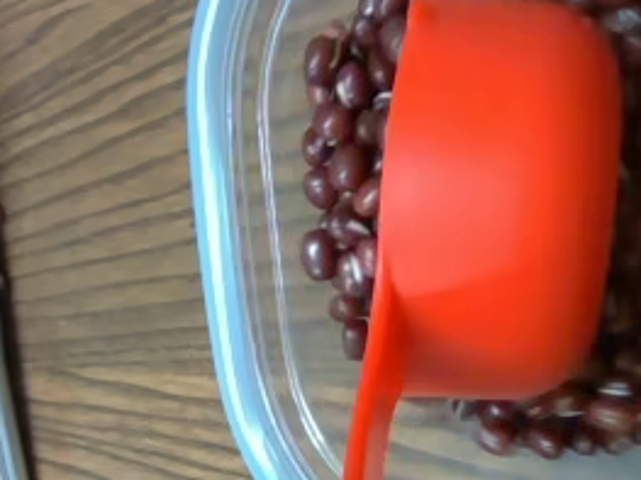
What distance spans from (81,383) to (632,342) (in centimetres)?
20.2

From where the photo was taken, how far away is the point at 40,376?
29.3 centimetres

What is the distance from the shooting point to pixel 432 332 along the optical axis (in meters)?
0.105

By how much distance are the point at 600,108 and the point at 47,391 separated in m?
0.240

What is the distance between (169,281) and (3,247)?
90 mm

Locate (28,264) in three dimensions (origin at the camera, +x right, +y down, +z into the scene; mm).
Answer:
(-105, 9, 294)

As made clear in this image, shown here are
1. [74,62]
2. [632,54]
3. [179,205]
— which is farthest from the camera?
[74,62]

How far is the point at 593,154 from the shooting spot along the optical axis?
10.5 cm

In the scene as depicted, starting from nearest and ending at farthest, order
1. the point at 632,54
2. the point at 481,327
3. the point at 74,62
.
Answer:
the point at 481,327
the point at 632,54
the point at 74,62

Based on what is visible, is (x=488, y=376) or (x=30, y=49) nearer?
(x=488, y=376)

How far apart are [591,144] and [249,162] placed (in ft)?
0.177

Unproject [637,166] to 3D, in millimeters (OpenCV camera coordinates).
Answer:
(53, -12, 131)

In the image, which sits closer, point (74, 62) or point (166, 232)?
point (166, 232)

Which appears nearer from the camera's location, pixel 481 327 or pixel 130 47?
pixel 481 327

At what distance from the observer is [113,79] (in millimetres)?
259

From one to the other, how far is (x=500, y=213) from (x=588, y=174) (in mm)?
14

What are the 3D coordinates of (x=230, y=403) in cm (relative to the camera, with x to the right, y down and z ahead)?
(-1.4, 2.7, 12.8)

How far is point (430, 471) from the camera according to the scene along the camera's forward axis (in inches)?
7.56

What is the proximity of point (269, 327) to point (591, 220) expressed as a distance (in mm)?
54

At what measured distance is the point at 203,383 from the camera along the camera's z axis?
0.240 metres

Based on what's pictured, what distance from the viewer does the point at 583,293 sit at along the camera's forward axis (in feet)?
0.348

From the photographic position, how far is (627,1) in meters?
0.129

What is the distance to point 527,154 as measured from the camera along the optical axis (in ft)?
0.337
